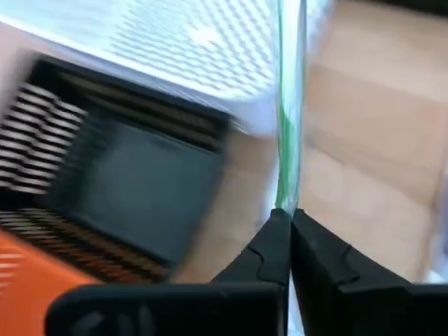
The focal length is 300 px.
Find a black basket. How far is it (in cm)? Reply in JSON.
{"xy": [92, 181], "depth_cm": 22.6}
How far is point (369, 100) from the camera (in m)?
0.209
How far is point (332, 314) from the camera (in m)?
0.060
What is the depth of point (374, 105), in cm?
20.7
